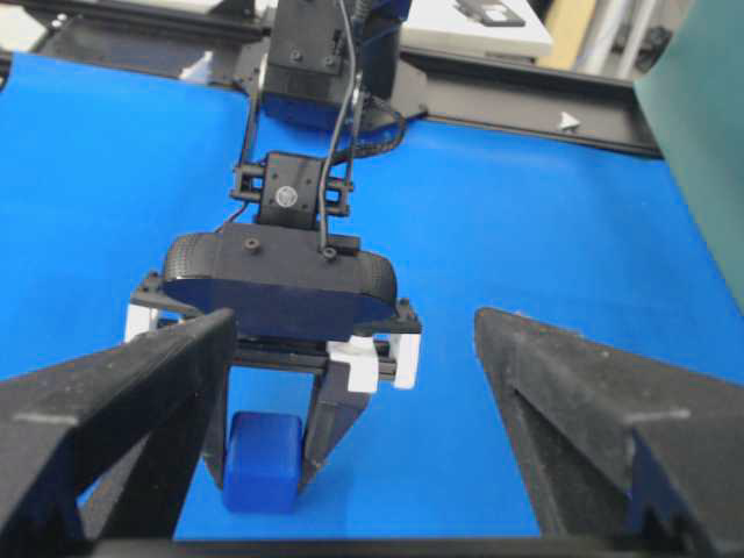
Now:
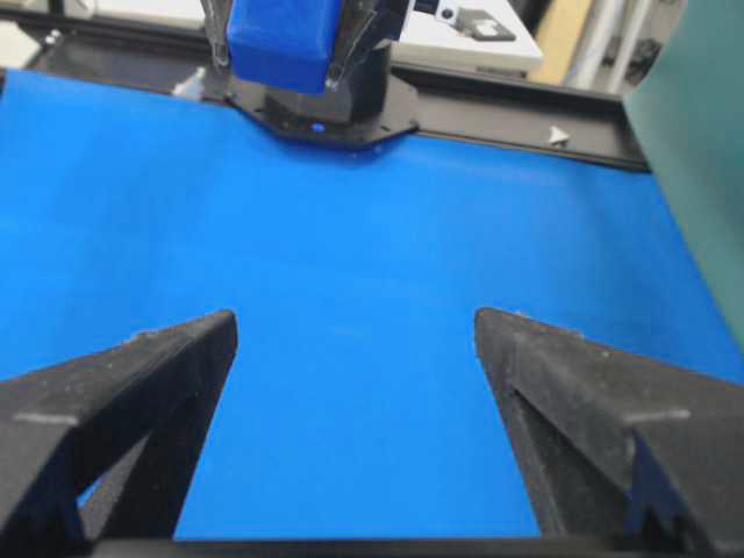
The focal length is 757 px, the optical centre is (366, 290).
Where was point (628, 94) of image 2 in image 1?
[638, 81]
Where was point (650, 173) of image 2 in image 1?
[662, 159]
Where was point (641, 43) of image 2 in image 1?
[650, 31]
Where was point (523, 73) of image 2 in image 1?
[533, 59]
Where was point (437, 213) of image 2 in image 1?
[446, 198]
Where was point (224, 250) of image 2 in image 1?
hidden
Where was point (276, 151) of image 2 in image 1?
[283, 136]
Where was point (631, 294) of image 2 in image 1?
[642, 281]
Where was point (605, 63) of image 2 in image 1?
[614, 50]
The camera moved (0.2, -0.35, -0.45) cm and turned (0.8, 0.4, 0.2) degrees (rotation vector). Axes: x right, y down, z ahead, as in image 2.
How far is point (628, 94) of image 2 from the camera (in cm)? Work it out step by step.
Same point in image 1: (638, 81)
Lens distortion: small
Without the rotation = (638, 81) rotated by (-0.8, -0.4, -0.2) degrees = (630, 92)
Disparity in x = 630 - 628 = 2 px, too small to triangulate
Depth by eye: about 91.4 cm
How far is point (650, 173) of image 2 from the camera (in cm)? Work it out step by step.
Same point in image 1: (662, 159)
Lens distortion: small
Without the rotation = (662, 159) rotated by (-0.8, -0.4, -0.2) degrees = (655, 169)
Disparity in x = 655 - 650 = 5 px, too small to triangulate
Depth by eye: about 80.8 cm
